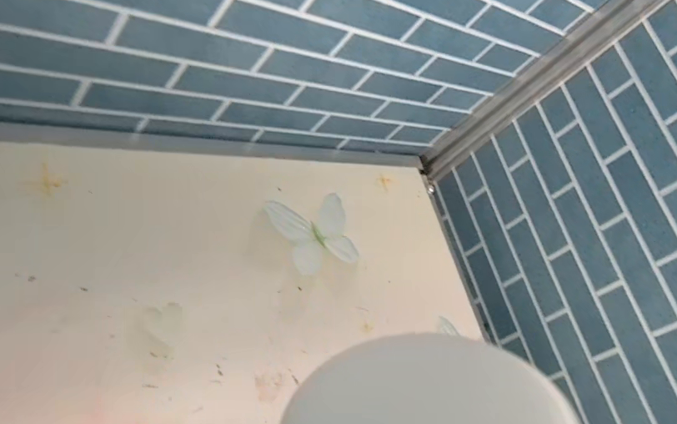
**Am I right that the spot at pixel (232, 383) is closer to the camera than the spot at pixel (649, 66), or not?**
Yes

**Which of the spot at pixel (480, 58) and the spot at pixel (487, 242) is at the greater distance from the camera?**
spot at pixel (487, 242)

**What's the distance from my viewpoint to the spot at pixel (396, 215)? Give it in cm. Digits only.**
71.1

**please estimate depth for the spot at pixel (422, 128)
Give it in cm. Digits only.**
76.5

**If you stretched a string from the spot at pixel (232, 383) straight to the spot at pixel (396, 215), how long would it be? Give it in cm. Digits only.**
29.6

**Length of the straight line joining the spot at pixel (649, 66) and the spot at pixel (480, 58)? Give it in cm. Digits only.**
19.8

